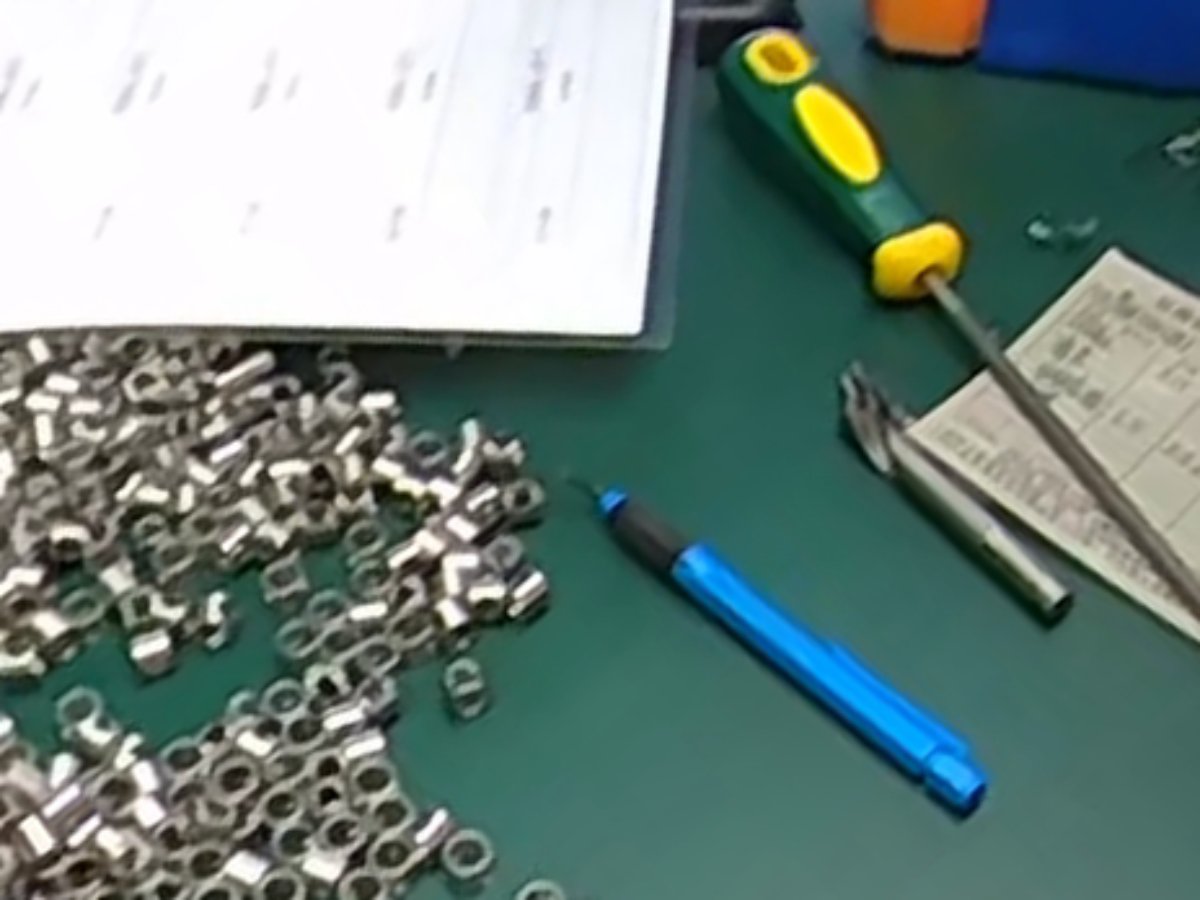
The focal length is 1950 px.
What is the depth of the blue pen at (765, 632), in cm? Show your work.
Edges: (599, 490), (983, 798)
Physical span across the view ≈ 11.2 cm
Apparent span = √((983 - 599)² + (798 - 490)²) = 492 px
Distance = focal length · physical span / apparent span = 1950 · 11.2 / 492 = 44.4 cm
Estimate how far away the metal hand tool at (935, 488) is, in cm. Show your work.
Edges: (838, 382), (1059, 621)
Physical span across the view ≈ 8.0 cm
Apparent span = √((1059 - 838)² + (621 - 382)²) = 326 px
Distance = focal length · physical span / apparent span = 1950 · 8.0 / 326 = 47.9 cm
